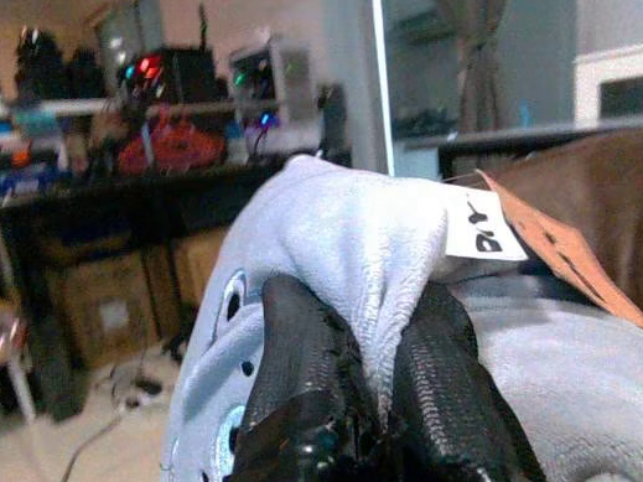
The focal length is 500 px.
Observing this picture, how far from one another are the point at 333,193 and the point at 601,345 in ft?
0.205

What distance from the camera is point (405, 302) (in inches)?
2.89

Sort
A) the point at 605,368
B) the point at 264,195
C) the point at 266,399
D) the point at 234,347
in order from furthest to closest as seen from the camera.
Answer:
the point at 264,195
the point at 234,347
the point at 605,368
the point at 266,399

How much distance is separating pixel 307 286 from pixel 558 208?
0.626 m

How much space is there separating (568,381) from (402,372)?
0.038 meters

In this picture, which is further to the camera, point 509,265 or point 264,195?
point 264,195

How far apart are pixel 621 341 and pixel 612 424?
0.126 ft

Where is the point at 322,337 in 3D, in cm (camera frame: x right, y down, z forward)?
(0.0, 1.4, 7.1)

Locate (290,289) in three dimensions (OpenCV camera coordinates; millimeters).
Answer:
(-5, 8, 87)

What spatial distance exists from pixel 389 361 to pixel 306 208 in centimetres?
4.4

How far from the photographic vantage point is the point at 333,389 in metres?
0.063

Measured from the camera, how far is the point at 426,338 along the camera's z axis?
0.225 ft

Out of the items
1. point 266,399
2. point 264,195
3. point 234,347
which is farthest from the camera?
point 264,195

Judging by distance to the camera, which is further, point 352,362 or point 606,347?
point 606,347

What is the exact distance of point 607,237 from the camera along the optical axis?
60.9 cm

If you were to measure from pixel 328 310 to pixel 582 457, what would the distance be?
0.044 m

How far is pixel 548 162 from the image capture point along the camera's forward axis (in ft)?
2.223

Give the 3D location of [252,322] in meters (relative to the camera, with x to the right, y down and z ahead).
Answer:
(-0.015, 0.018, 0.109)

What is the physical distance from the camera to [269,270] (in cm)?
10.7

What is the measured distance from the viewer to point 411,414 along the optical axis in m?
0.061

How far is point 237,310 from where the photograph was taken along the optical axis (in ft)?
0.412

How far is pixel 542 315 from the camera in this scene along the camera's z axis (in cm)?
11.3
